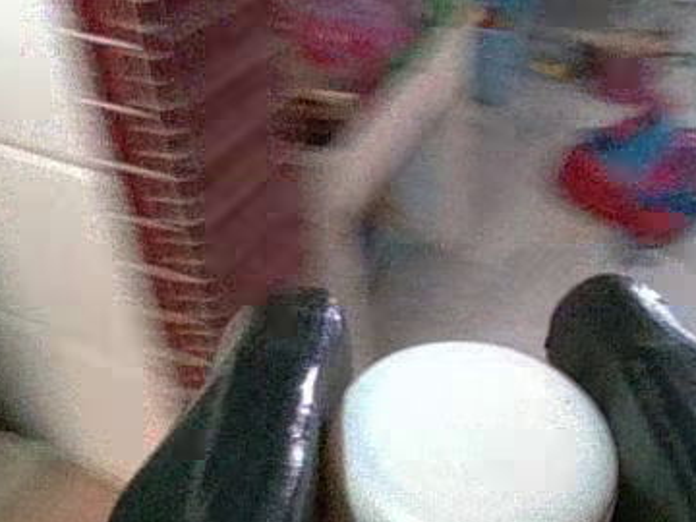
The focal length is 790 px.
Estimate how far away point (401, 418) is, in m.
0.073
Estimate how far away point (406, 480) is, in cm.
6.7
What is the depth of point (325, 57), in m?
0.872
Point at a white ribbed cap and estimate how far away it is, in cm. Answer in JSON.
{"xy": [474, 466], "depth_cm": 6.9}
